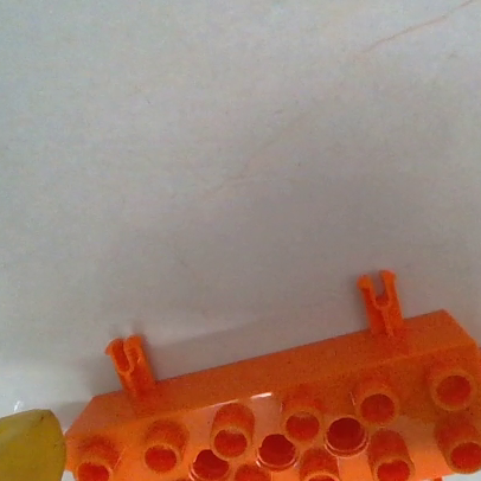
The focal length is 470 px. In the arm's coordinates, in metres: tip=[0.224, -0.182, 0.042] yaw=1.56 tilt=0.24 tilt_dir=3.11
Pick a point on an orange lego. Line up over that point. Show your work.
Orange lego: pixel (378, 408)
Where the gripper would land: (279, 403)
Error right in the picture ≈ 0.022 m
Error up in the picture ≈ -0.001 m
Picture right, in the arm's axes = (cos(yaw), sin(yaw)) = (cos(1.56), sin(1.56)) = (0.011, 1.000)
Picture up, in the arm's axes = (-sin(yaw), cos(yaw)) = (-1.000, 0.011)
Move = error right × picture right + error up × picture up = 0.022 × (0.011, 1.000) + (-0.001) × (-1.000, 0.011) = (0.001, 0.022) m
Goal = tip + move = (0.224, -0.182) + (0.001, 0.022) = (0.225, -0.160) m
Length of the move = √(0.001² + 0.022²) = 0.022 m
Already lined up (within 0.02 m)? 0.022 ≥ 0.02, so no
